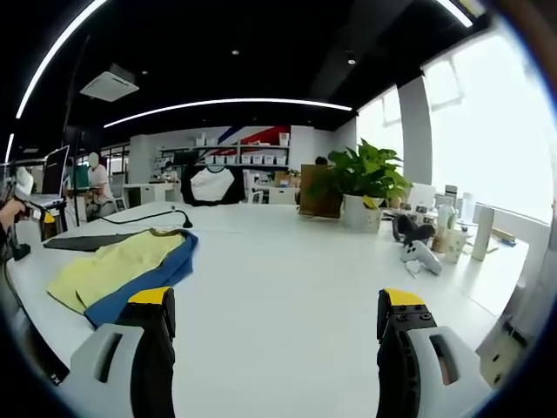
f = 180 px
the spot at pixel (124, 146) depth estimate: 4.9m
camera depth of the spot at pixel (203, 144): 5.0m
the spot at pixel (211, 193) z-depth: 1.2m
the spot at pixel (270, 148) z-depth: 5.1m
estimated depth of the spot at pixel (266, 224): 0.7m
the spot at pixel (334, 82) observed depth: 2.7m
